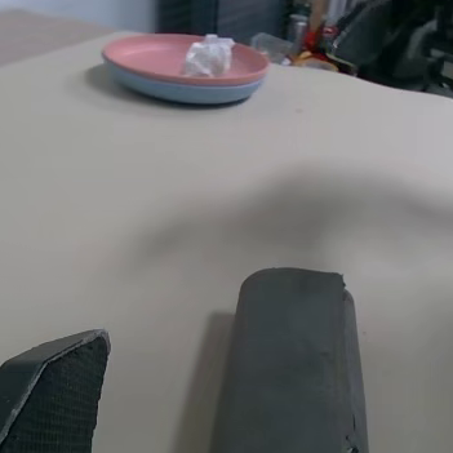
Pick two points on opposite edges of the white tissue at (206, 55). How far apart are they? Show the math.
Actual size ≈ 5.1 cm
Opposite edges: (187, 54), (232, 57)
Apparent size = √((232 - 187)² + (57 - 54)²) = 45 px
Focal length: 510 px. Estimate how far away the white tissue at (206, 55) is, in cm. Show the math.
Depth = focal length · actual size / apparent size = 510 · 5.1 / 45 = 57.8 cm
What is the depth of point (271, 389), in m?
0.202
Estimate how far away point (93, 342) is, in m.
0.094
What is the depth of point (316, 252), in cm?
34.4
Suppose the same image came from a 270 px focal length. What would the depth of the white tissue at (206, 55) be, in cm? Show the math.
Depth = focal length · actual size / apparent size = 270 · 5.1 / 45 = 30.6 cm
